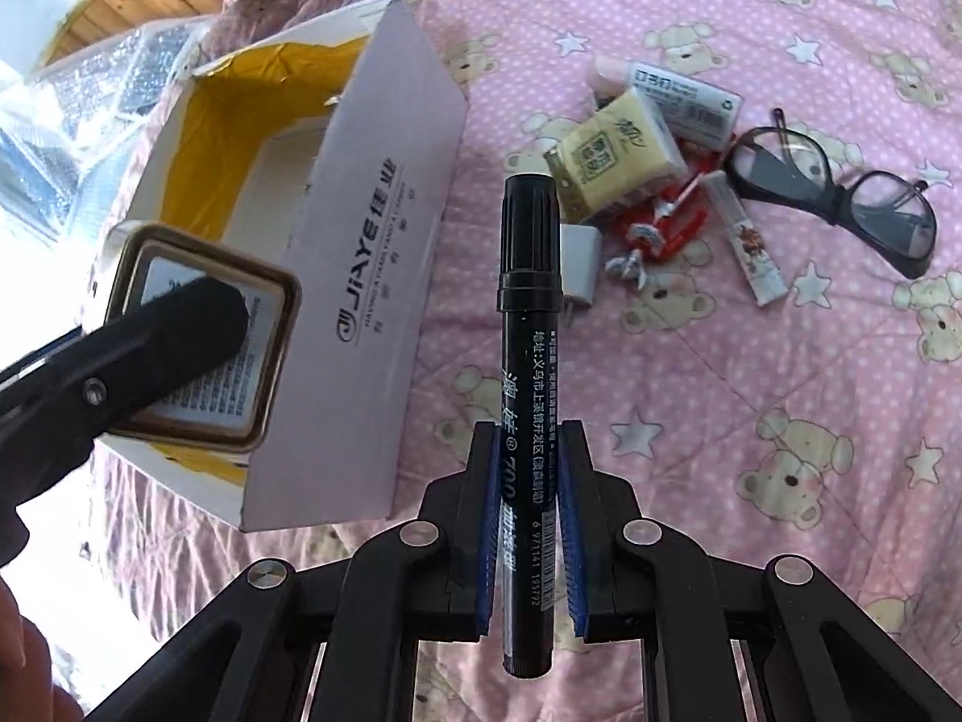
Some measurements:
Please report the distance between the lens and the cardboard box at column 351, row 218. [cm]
Depth: 24.4 cm.

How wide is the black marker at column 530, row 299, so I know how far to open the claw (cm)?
1.2 cm wide.

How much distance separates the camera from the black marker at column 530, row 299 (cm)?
Roughly 11.7 cm.

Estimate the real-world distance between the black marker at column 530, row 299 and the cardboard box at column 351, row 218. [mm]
I get 163 mm.

